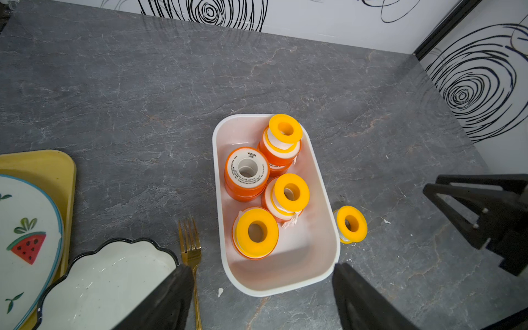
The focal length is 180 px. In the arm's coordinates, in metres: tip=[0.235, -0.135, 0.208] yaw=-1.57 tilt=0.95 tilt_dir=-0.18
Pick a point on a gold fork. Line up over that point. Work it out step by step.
Gold fork: at (189, 249)
Where the gripper would land: (233, 267)
Offset right in the picture ≈ -0.057 m
Offset up in the picture ≈ 0.022 m
Picture right, in the arm's axes = (cos(yaw), sin(yaw)) = (cos(-1.57), sin(-1.57)) = (0.001, -1.000)
Picture up, in the arm's axes = (-sin(yaw), cos(yaw)) = (1.000, 0.001)
Move = offset right × picture right + offset up × picture up = -0.057 × (0.001, -1.000) + 0.022 × (1.000, 0.001) = (0.022, 0.057) m
New position = tip + move = (0.235, -0.135) + (0.022, 0.057) = (0.257, -0.078) m
Distance to move = √(0.022² + 0.057²) = 0.061 m
Lined up already (within 0.02 m)? 0.061 ≥ 0.02, so no
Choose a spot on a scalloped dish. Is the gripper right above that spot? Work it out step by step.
Scalloped dish: at (109, 279)
Where the gripper would land: (233, 267)
Offset right in the picture ≈ -0.146 m
Offset up in the picture ≈ -0.013 m
Picture right, in the arm's axes = (cos(yaw), sin(yaw)) = (cos(-1.57), sin(-1.57)) = (0.001, -1.000)
Picture up, in the arm's axes = (-sin(yaw), cos(yaw)) = (1.000, 0.001)
Move = offset right × picture right + offset up × picture up = -0.146 × (0.001, -1.000) + (-0.013) × (1.000, 0.001) = (-0.013, 0.146) m
New position = tip + move = (0.235, -0.135) + (-0.013, 0.146) = (0.222, 0.011) m
Distance to move = √((-0.013)² + 0.146²) = 0.147 m
Lined up (within 0.02 m)? 0.147 ≥ 0.02, so no
